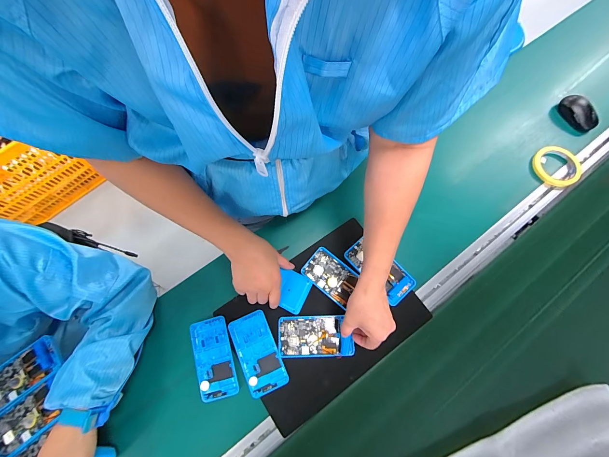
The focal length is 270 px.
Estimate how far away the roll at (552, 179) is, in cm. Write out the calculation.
Edge pixels: (531, 166), (581, 166)
True size ≈ 11.9 cm
Apparent size = 581 - 531 = 50 px
Distance from the camera = focal length * true size / apparent size = 270 * 11.9 / 50 = 64.3 cm
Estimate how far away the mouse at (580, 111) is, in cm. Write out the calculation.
Edge pixels: (564, 97), (592, 129)
True size ≈ 10.6 cm
Apparent size = sqrt((592 - 564)^2 + (129 - 97)^2) = 43 px
Distance from the camera = focal length * true size / apparent size = 270 * 10.6 / 43 = 66.6 cm
